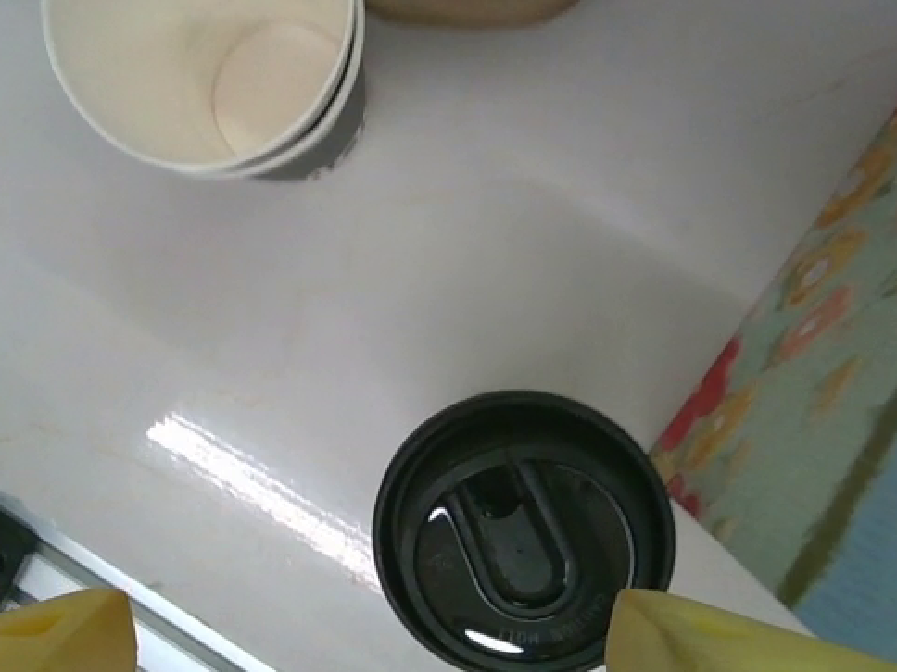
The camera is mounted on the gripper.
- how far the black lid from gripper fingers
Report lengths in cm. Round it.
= 12
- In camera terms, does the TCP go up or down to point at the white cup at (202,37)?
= up
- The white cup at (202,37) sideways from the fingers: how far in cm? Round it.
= left 6
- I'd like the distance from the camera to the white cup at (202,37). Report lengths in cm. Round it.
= 28
